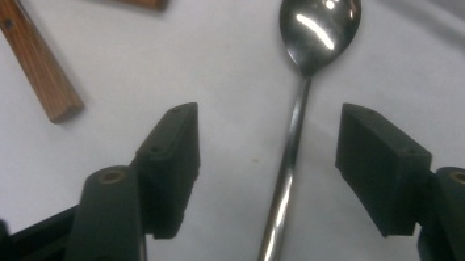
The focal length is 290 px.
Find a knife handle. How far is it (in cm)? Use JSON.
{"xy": [58, 97], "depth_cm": 14.4}
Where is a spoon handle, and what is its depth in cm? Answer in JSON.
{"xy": [271, 244], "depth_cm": 13.0}
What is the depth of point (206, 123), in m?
0.142
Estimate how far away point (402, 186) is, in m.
0.069
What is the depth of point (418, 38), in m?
0.132
